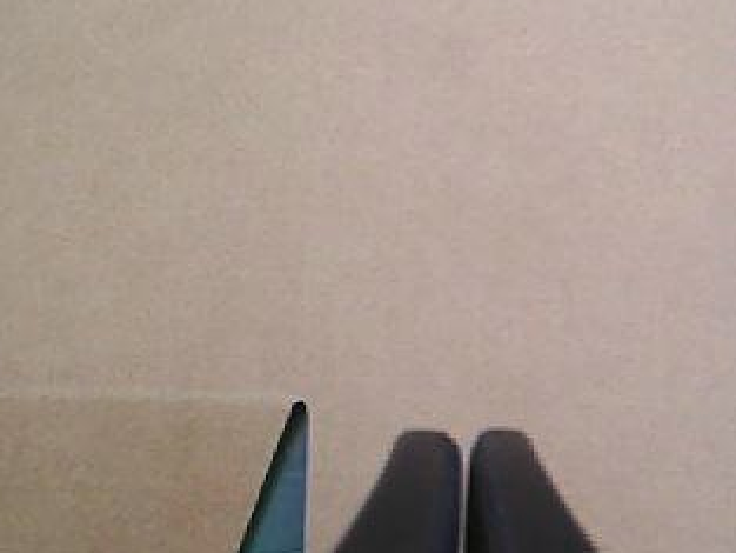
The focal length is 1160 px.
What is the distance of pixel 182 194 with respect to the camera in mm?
265

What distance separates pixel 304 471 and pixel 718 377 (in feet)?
0.300

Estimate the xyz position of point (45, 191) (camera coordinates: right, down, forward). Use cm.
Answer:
(-7.2, -1.9, 26.7)

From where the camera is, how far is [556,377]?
0.827 ft

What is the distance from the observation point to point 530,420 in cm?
25.1

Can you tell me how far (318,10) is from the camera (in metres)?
0.270

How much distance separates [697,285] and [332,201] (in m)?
0.083

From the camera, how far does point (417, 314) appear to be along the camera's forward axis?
0.256 m

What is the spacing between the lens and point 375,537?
0.096m

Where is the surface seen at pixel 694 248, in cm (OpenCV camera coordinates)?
(7.3, -0.6, 25.5)

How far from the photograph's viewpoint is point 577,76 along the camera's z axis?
0.864 feet

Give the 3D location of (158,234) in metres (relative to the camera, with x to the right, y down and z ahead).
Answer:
(-0.047, -0.010, 0.263)

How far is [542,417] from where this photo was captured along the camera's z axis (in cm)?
25.1

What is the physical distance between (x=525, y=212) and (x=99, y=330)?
0.319 ft

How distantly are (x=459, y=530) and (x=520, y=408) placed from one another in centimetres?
15.1

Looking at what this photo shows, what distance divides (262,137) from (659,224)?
0.302 ft

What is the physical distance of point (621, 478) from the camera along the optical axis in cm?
24.7

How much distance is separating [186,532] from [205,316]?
0.150ft
